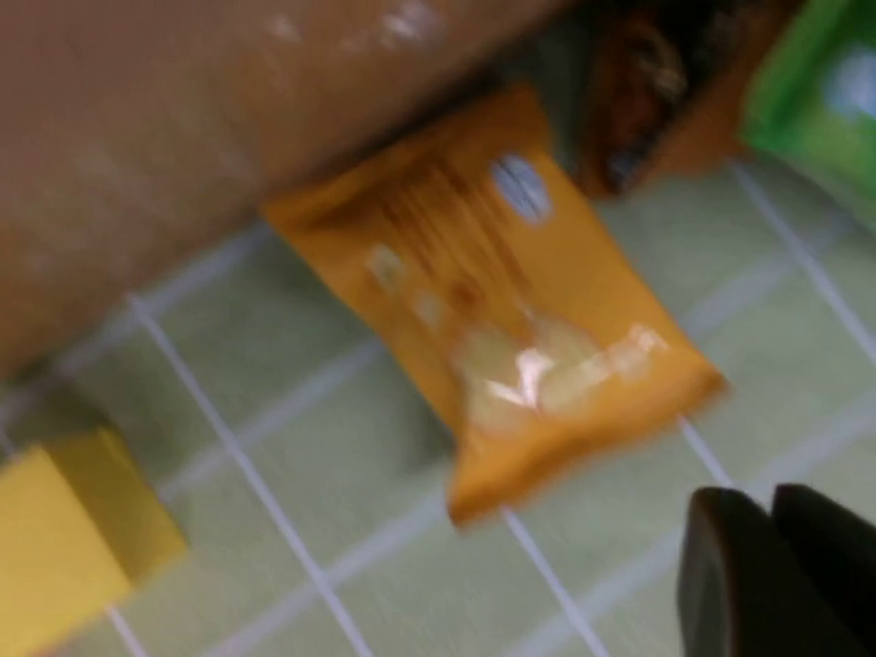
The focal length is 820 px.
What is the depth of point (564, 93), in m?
0.215
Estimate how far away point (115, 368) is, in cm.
21.6
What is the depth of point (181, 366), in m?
0.215
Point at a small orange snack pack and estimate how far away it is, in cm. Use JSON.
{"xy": [507, 330], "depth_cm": 18.4}
